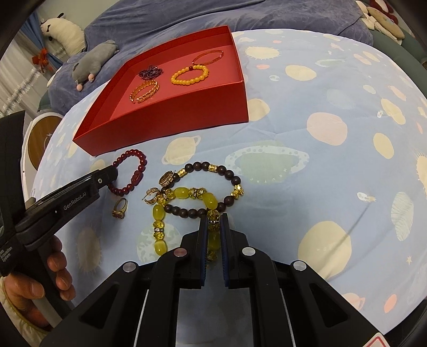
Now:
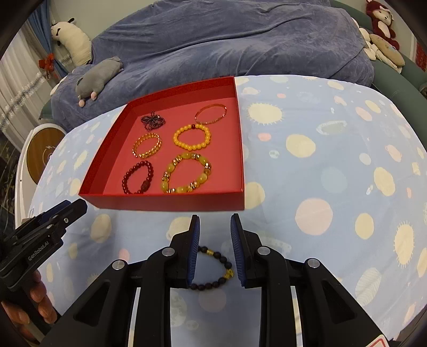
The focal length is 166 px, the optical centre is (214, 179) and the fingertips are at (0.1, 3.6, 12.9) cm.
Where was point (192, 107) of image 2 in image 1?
[189, 57]
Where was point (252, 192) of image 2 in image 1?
[255, 106]
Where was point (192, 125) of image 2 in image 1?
[190, 67]
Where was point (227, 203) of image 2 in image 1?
[229, 113]
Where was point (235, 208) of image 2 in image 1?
[238, 120]
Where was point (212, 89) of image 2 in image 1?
[207, 38]
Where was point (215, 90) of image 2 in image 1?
[211, 39]
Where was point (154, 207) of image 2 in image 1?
[150, 134]
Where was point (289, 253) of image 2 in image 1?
[307, 162]
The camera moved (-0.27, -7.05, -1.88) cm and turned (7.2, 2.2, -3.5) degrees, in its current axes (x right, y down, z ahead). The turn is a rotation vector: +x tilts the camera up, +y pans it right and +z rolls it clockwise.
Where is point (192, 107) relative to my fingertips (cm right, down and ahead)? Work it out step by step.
Same point in image 1: (189, 57)
Lens distortion: too large to triangulate
Depth ≈ 31.3 cm
Right of the camera ≈ -4.5 cm
Down from the camera ≈ -14.6 cm
Offset = (right, down, depth) − fingertips = (-4.5, -14.6, 31.3) − (0.1, 3.6, 12.9) = (-4.6, -18.2, 18.4) cm
Would the fingertips close on that exact spot? no
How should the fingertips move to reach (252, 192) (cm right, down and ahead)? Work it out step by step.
Same point in image 1: (255, 106)
Lens distortion: too large to triangulate
Depth ≈ 19.4 cm
Right of the camera ≈ 4.6 cm
Down from the camera ≈ 1.5 cm
Offset = (right, down, depth) − fingertips = (4.6, 1.5, 19.4) − (0.1, 3.6, 12.9) = (4.5, -2.1, 6.5) cm
Would the fingertips close on that exact spot? no
